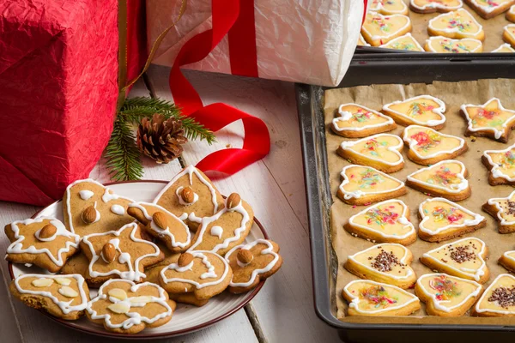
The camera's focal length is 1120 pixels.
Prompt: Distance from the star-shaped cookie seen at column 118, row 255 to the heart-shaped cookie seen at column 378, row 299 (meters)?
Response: Approximately 0.207 m.

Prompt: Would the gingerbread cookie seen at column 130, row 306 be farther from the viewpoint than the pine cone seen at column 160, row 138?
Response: No.

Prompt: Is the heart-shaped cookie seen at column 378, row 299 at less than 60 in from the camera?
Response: Yes.

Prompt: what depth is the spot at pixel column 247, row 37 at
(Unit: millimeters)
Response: Approximately 1045 mm.

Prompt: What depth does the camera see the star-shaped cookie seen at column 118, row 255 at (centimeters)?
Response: Approximately 86.1 cm.

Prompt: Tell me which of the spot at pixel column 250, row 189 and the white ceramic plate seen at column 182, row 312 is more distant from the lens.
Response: The spot at pixel column 250, row 189.

